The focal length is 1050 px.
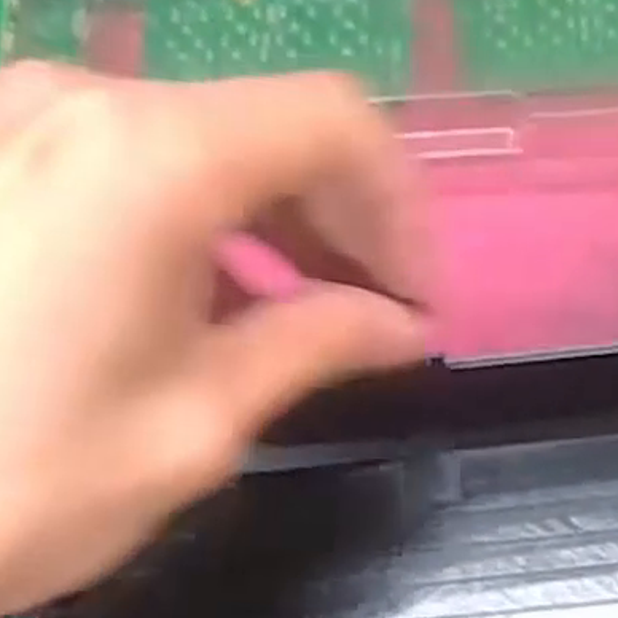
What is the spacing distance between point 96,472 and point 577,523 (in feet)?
0.555

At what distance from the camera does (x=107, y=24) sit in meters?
0.382

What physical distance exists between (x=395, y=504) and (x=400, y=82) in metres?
0.146

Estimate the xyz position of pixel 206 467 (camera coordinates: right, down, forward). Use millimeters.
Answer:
(-17, 26, 172)

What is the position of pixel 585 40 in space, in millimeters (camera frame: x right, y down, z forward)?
(95, -92, 355)

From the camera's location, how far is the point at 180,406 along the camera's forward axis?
166 millimetres

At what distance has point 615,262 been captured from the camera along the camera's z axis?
31.7 centimetres

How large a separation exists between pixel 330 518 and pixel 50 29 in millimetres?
202

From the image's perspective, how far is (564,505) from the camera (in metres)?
0.289

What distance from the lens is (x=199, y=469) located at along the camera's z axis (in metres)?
0.171

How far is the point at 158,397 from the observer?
0.162 m

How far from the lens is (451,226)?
1.035 feet

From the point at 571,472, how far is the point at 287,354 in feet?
0.454

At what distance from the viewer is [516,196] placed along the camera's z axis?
12.70 inches

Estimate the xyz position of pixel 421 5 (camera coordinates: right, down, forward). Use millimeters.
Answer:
(39, -105, 366)

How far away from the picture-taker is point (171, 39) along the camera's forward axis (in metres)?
0.375

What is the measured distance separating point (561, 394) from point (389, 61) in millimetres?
132

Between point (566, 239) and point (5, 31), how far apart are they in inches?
7.92
